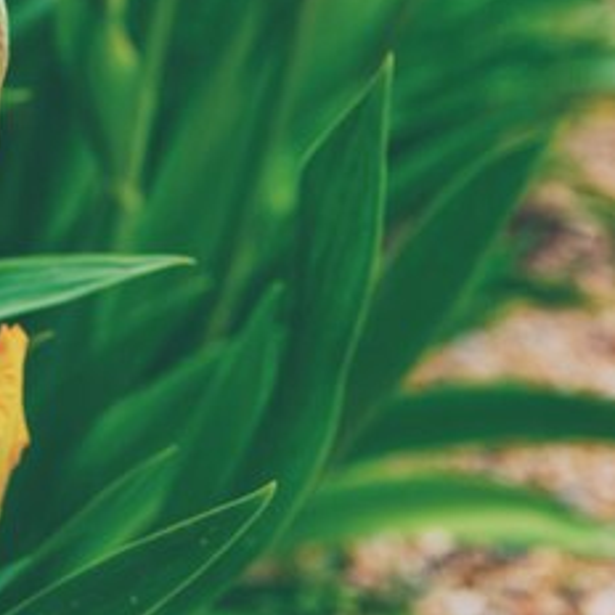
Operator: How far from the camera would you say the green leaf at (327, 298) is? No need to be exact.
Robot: 83 cm
